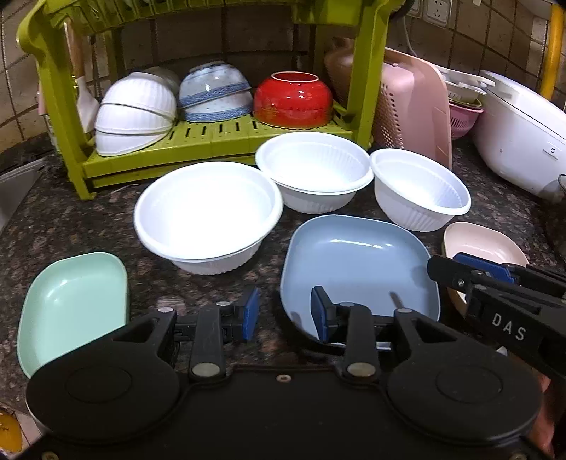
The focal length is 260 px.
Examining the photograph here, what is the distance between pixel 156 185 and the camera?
0.23 metres

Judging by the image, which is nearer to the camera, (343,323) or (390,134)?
(343,323)

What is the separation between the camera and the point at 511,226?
0.983ft

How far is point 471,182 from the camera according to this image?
37.8 cm

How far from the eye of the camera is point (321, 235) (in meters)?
0.25

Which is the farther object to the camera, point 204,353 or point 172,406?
point 204,353

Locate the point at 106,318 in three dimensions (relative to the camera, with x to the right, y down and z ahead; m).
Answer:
(-0.159, 0.078, 0.186)

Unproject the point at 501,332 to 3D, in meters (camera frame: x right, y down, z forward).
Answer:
(0.100, 0.047, 0.085)

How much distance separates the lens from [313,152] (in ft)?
1.04

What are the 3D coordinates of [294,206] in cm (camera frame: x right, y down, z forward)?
(0.9, -2.5, 26.9)

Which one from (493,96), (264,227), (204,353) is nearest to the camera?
(204,353)

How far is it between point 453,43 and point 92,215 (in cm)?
90.5

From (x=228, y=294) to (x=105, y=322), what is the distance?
0.390 feet

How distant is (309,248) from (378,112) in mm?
245

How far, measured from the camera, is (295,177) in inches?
12.45

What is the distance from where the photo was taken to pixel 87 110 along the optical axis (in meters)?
0.31

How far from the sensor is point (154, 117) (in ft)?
0.96

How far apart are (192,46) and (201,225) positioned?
431 millimetres

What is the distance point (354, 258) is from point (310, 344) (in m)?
0.10

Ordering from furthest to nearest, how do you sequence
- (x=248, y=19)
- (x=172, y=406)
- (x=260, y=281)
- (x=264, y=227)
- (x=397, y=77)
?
1. (x=248, y=19)
2. (x=397, y=77)
3. (x=260, y=281)
4. (x=264, y=227)
5. (x=172, y=406)

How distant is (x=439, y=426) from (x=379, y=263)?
0.714 ft

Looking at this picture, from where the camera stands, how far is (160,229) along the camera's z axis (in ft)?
0.71

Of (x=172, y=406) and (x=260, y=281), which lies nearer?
(x=172, y=406)
